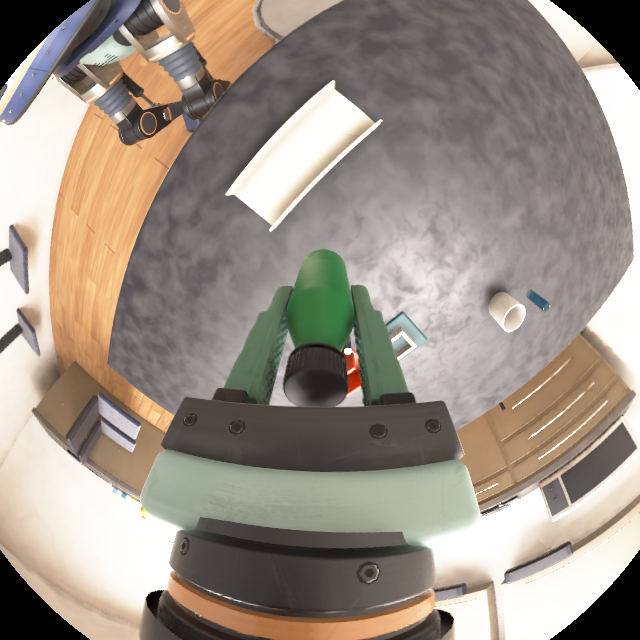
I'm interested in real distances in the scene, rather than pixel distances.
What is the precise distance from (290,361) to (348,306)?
49 mm

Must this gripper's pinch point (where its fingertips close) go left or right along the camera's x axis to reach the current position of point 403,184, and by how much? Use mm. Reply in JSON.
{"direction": "right", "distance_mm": 121}

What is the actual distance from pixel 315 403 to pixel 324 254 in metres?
0.123

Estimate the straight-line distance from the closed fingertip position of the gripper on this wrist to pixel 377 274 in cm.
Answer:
23.3

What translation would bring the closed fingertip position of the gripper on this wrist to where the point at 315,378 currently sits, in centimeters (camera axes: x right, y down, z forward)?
(-0.3, 3.8, -8.2)

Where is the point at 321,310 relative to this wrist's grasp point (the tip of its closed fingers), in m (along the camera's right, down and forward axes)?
(-0.001, 0.012, -0.053)

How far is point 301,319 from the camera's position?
4.49 inches

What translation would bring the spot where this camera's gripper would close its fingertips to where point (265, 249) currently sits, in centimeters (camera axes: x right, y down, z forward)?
(-8.8, -9.5, 19.1)

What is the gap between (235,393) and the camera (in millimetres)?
76

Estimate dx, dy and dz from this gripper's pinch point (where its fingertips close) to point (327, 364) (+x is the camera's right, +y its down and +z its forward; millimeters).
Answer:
(1, 33, -82)

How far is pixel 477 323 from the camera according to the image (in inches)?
16.26

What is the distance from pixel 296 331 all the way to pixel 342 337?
2.2 centimetres

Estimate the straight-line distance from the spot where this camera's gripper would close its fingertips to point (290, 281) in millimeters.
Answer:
229

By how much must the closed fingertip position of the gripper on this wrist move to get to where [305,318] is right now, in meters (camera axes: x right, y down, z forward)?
(-0.008, 0.016, -0.054)

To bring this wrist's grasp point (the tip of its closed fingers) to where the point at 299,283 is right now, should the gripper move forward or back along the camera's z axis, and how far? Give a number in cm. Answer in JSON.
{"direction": "back", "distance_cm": 2.5}

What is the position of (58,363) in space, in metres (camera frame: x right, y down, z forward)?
(-3.769, 0.627, 1.866)

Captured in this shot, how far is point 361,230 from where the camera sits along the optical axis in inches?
13.28

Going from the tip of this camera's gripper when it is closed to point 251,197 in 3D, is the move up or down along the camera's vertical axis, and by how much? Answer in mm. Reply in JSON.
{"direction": "up", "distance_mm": 166}

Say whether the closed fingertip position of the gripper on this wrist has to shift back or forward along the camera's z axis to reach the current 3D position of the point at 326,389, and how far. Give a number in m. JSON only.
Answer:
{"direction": "back", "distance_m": 0.079}

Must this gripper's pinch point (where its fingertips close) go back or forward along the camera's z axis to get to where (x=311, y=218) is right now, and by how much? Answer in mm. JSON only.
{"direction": "forward", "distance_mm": 163}
